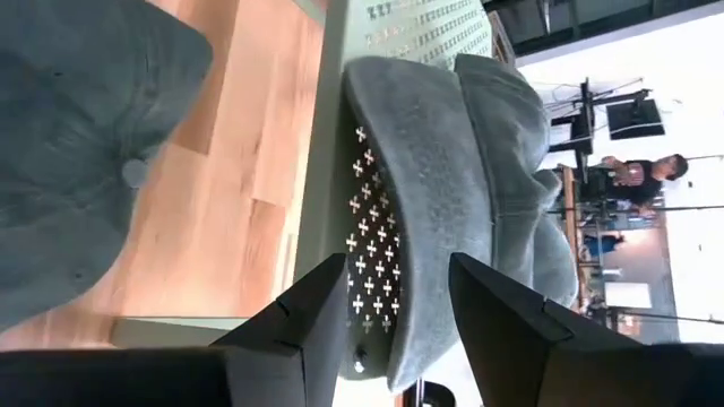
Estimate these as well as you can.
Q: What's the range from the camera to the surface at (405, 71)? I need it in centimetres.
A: Roughly 17.4 centimetres.
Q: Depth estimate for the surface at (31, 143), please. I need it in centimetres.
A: Roughly 17.4 centimetres.
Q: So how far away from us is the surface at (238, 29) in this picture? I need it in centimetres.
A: Roughly 29.7 centimetres.
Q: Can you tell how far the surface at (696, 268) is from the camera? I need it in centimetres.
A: Roughly 278.2 centimetres.
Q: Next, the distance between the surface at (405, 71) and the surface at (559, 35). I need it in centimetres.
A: Roughly 450.3 centimetres.
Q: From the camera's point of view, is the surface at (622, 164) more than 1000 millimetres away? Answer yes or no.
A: Yes.
